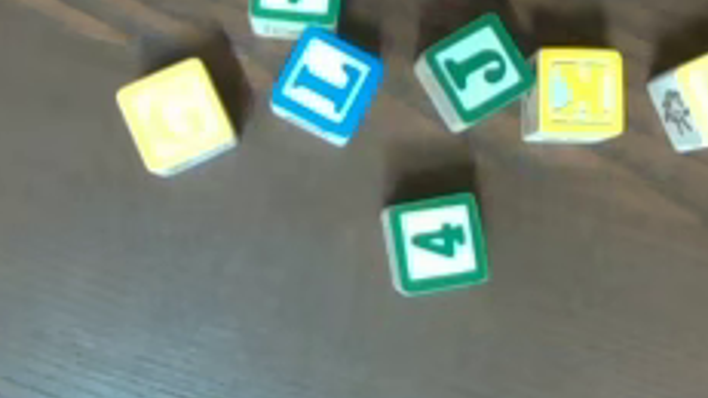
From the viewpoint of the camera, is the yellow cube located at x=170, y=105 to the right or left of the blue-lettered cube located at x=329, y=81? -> left
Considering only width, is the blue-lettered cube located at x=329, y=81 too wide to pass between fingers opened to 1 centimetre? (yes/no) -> yes
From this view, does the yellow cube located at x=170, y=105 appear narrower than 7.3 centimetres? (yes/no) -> yes
